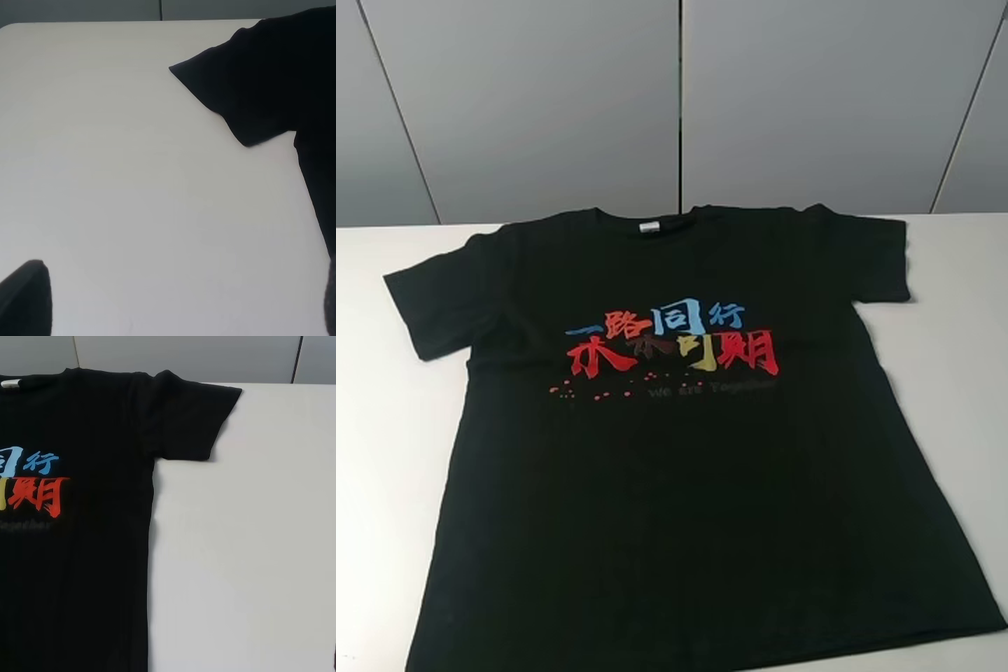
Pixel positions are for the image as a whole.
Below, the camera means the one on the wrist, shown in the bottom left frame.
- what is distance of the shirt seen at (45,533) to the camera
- 42.7 centimeters.
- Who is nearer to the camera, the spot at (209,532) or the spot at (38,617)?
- The spot at (38,617).
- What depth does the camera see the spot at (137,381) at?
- 59.4 centimeters.
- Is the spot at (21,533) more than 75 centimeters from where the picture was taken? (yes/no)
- No.
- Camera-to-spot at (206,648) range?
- 34.4 centimeters.
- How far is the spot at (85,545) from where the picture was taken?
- 41.5 centimeters.
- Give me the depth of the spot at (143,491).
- 46.5 centimeters.
